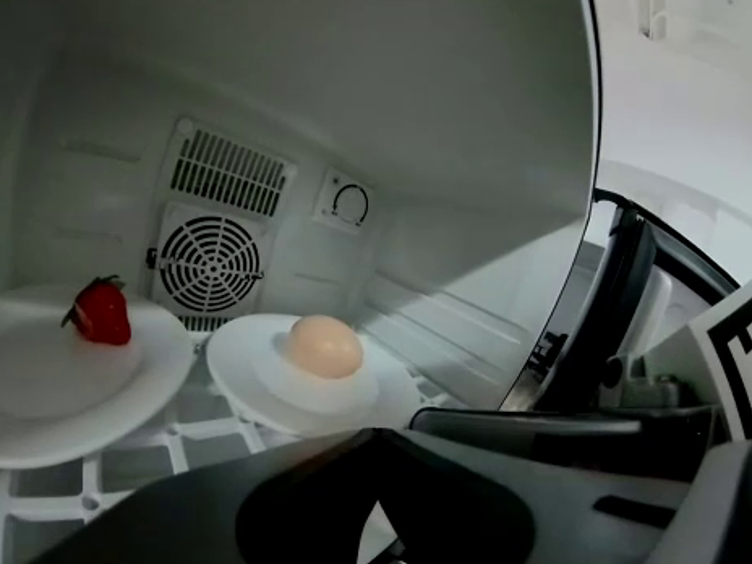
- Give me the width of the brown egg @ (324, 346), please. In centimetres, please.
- 5.5 cm
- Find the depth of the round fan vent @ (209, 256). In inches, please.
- 6.5 in
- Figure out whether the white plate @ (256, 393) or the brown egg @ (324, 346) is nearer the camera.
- the white plate
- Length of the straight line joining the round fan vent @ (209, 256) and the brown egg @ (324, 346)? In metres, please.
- 0.116 m
